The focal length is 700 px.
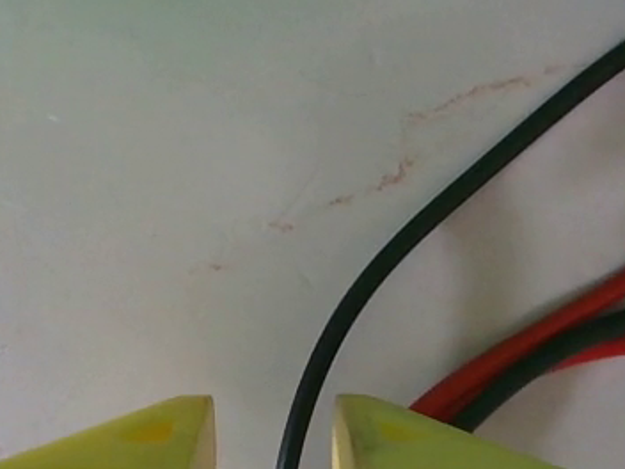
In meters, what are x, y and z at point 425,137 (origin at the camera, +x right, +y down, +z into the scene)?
(0.016, -0.014, 0.102)

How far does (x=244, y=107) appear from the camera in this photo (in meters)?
0.10

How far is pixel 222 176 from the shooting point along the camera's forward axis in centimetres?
10.7

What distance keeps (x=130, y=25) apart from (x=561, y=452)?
92 millimetres

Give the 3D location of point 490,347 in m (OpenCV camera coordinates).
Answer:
(0.026, 0.017, 0.107)

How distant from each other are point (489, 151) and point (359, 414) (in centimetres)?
4.2

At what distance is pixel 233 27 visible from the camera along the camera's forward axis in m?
0.10

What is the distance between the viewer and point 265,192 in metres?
0.11

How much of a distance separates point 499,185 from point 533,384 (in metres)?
0.03

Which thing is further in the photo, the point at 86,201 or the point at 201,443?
the point at 86,201

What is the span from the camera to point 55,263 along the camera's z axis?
0.11 metres

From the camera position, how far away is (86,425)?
0.388ft

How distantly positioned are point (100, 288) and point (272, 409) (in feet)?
0.11

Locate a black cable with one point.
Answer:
(411, 235)

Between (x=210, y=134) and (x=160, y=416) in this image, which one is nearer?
(x=160, y=416)

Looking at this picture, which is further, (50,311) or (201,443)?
(50,311)

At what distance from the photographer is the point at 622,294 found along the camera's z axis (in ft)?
0.34

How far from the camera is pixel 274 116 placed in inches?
4.09
